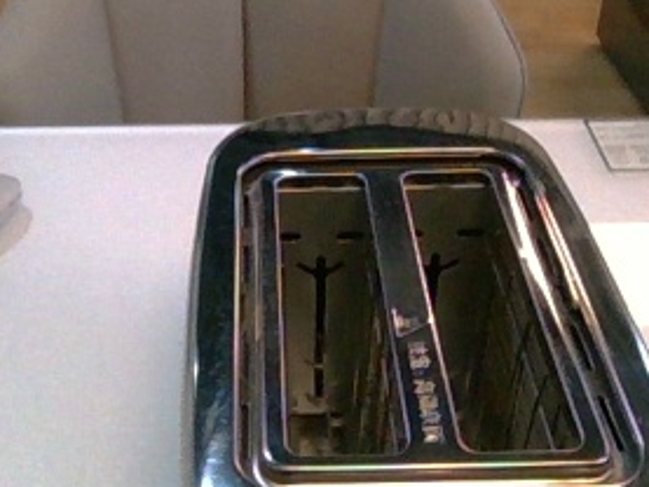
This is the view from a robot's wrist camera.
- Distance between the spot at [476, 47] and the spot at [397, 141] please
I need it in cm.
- 47.0 cm
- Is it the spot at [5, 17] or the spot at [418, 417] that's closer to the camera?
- The spot at [418, 417]
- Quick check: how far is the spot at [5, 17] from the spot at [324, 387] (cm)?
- 52.4 cm
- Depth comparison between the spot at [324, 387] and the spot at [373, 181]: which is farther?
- The spot at [324, 387]
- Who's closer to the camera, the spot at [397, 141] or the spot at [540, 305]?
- The spot at [540, 305]
